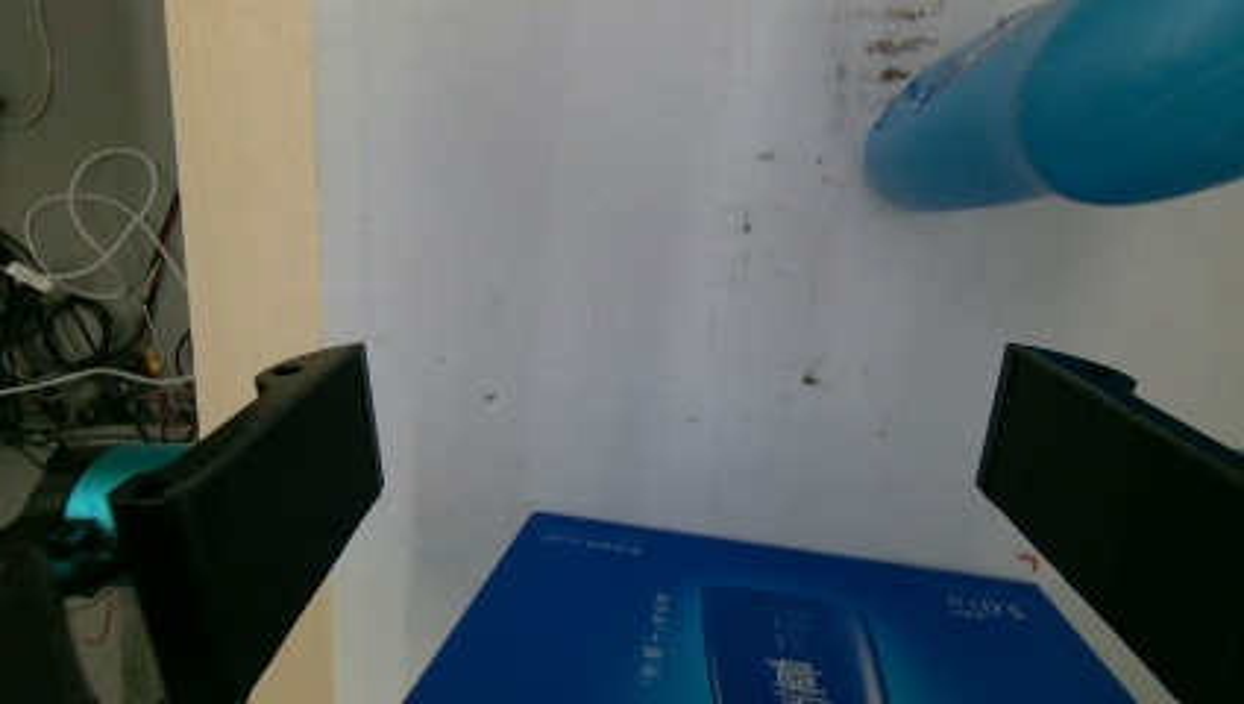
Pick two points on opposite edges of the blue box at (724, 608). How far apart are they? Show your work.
True size ≈ 25.1 cm
Opposite edges: (470, 608), (1054, 608)
Size in the image = 1054 − 470 = 584 px
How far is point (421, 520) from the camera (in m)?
0.339
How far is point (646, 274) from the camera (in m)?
0.297
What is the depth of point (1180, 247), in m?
0.264
